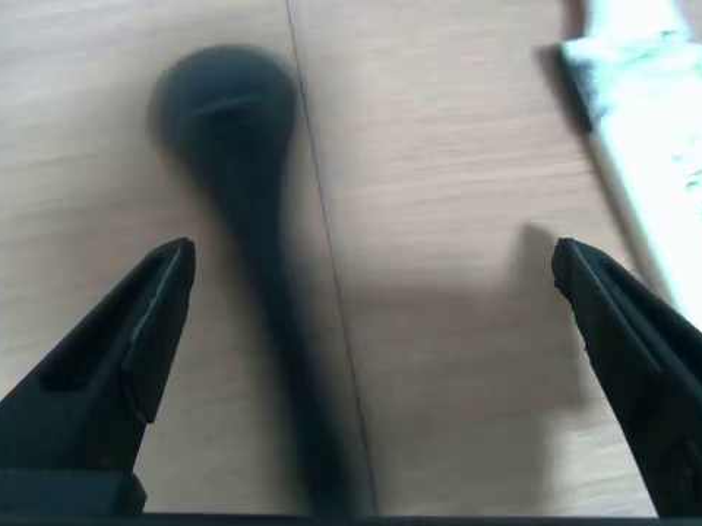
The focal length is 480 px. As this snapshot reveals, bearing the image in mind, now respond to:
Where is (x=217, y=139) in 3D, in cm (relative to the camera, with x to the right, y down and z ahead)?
(-4.2, -3.9, 14.9)

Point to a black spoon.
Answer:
(227, 110)

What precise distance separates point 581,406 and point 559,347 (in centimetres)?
1.7

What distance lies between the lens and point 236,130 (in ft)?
0.49

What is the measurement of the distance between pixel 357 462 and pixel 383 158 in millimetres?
90

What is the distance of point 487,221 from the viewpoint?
0.15m

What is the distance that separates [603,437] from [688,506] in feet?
0.19

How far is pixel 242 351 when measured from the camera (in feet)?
0.45

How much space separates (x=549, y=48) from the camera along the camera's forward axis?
0.16 meters

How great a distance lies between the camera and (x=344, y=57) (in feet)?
0.51

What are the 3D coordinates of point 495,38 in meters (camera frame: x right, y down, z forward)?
(0.048, -0.075, 0.158)

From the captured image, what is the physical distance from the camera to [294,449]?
0.434 feet

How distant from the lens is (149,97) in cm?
15.2

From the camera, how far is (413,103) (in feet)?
0.50

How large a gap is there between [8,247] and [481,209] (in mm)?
143
